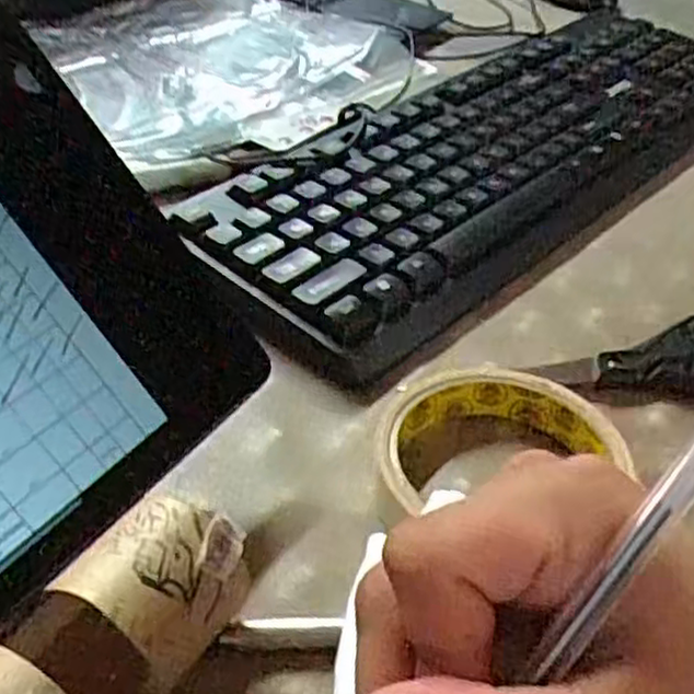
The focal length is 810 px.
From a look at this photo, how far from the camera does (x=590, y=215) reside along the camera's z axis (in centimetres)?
45.2

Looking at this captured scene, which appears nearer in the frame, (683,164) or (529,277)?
(529,277)

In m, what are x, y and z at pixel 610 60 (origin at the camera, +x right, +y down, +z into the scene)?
(0.183, -0.199, 0.567)

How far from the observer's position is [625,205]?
0.47 m

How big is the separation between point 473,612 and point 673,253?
1.091 ft

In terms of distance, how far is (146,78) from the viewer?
0.47 metres

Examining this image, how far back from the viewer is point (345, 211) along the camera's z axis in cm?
39.7

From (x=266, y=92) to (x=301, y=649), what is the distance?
340 millimetres

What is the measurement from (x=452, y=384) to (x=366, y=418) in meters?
0.04

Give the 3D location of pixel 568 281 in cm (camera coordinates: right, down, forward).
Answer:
(11.1, -3.3, 40.7)

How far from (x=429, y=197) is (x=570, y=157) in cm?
10.4

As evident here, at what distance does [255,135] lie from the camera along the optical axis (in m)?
0.49

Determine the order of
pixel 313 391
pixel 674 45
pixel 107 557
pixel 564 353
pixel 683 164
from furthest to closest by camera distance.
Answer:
pixel 674 45, pixel 683 164, pixel 564 353, pixel 313 391, pixel 107 557

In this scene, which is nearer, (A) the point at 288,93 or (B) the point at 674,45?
(A) the point at 288,93

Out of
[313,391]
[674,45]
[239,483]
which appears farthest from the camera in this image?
[674,45]

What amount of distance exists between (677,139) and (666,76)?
2.84 inches

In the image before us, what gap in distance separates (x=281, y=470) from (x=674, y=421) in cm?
16.2

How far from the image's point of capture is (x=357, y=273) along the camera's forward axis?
361mm

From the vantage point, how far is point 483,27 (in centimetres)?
65.1

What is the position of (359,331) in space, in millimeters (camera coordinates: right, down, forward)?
(5, -7, 343)

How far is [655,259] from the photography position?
42.8 centimetres

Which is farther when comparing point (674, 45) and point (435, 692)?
point (674, 45)

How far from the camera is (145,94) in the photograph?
454 mm
